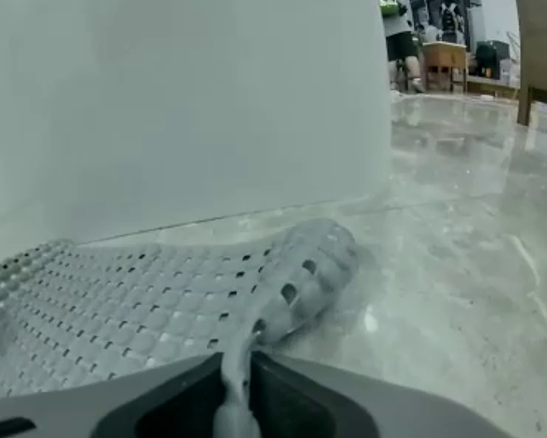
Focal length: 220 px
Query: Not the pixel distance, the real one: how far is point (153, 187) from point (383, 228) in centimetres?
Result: 33.9 centimeters
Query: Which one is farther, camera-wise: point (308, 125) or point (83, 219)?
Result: point (83, 219)
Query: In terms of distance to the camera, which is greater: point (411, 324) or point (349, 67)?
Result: point (349, 67)
